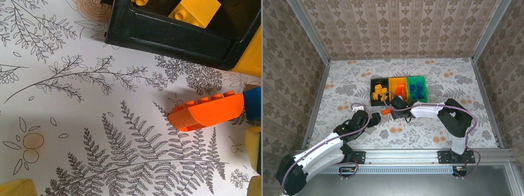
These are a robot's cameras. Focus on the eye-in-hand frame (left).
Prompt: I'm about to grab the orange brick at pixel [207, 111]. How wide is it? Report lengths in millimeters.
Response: 24 mm.

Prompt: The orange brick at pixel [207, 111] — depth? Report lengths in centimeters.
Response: 17 cm.

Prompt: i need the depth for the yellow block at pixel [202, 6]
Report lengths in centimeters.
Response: 19 cm.

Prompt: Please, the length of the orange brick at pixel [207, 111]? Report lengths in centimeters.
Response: 7 cm.

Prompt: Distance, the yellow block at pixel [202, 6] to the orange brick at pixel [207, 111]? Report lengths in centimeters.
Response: 10 cm.

